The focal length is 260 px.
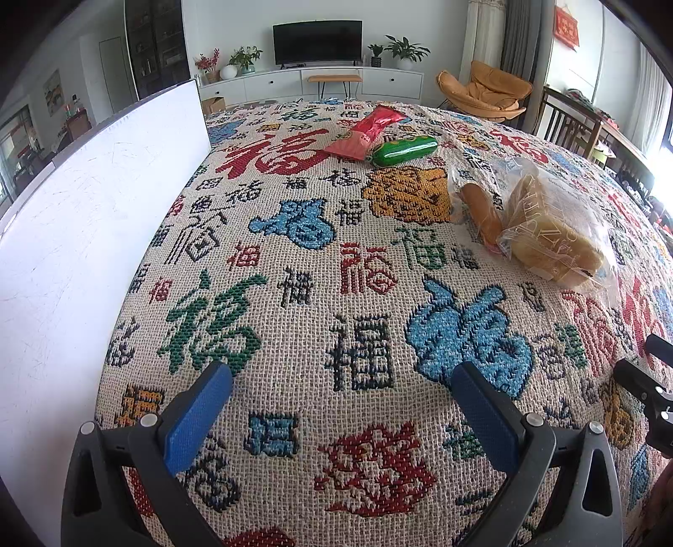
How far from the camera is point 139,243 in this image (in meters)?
0.149

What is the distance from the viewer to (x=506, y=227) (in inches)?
6.00

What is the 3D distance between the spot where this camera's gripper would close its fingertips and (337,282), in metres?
0.041

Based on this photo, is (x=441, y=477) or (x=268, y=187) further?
(x=268, y=187)

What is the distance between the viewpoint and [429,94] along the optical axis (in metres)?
1.942

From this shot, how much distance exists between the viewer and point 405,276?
0.480ft

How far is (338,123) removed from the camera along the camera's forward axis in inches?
11.90

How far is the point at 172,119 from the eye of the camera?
0.165 metres

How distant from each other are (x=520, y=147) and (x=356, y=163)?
0.332m

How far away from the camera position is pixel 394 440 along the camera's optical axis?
3.72 inches

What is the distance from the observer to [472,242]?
16.4cm

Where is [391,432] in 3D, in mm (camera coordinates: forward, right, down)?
(97, 22, 60)

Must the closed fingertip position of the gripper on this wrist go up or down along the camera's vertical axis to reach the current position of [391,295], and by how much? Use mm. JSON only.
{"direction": "up", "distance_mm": 32}

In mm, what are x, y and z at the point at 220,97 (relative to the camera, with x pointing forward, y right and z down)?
(1875, -1215, -1947)

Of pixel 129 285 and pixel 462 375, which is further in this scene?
pixel 129 285

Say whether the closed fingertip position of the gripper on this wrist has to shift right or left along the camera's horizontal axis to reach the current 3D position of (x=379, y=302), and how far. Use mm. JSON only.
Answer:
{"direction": "right", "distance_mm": 21}

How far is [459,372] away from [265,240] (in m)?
0.137

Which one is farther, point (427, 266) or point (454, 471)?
point (427, 266)

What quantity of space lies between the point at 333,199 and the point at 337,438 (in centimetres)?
16.0

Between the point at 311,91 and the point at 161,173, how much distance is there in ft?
8.465

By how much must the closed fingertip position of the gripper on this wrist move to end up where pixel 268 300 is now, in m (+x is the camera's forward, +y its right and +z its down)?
(0.005, -0.038, -0.029)

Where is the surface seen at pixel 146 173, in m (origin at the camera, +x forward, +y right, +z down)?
(0.147, -0.153, -0.091)

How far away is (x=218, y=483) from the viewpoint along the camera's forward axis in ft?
0.261

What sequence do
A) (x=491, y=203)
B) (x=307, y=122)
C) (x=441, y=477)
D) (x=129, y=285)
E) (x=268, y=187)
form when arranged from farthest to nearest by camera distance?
(x=307, y=122) → (x=268, y=187) → (x=491, y=203) → (x=129, y=285) → (x=441, y=477)

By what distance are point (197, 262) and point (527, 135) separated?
2.101 ft

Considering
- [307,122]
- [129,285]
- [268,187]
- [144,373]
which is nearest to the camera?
[144,373]

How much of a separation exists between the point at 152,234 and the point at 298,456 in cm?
19.2
